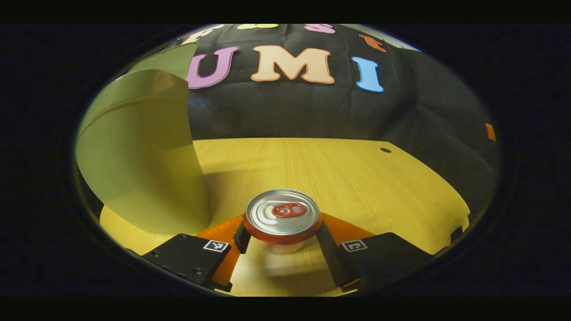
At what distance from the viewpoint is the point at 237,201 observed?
28.1cm

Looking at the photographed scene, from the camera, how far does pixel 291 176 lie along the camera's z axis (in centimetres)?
37.9

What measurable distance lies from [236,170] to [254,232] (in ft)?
1.04

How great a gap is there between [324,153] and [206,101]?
0.60 meters

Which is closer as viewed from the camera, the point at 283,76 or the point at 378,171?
the point at 378,171

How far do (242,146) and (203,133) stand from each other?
0.955ft

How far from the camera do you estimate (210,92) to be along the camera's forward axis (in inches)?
20.07

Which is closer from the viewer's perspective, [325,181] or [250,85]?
[325,181]

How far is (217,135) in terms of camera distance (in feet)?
2.17

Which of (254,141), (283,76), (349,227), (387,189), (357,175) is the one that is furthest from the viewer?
(254,141)

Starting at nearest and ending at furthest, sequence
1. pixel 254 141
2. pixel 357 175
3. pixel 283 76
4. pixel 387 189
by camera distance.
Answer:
1. pixel 387 189
2. pixel 357 175
3. pixel 283 76
4. pixel 254 141

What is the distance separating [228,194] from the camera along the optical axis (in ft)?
0.99

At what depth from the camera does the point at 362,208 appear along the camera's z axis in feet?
0.84

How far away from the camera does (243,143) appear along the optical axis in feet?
1.97

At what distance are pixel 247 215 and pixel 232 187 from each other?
232 mm

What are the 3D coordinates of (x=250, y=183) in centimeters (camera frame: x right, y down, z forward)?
(-8.8, 6.2, 34.6)

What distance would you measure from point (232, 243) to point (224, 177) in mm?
308

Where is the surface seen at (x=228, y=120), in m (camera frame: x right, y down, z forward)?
(-0.275, -0.228, 0.612)

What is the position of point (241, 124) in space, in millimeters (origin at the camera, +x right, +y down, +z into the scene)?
(-211, -205, 630)

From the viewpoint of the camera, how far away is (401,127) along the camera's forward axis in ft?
2.01

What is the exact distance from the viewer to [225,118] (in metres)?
0.60

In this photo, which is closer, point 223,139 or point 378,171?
point 378,171

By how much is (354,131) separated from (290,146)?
365 millimetres
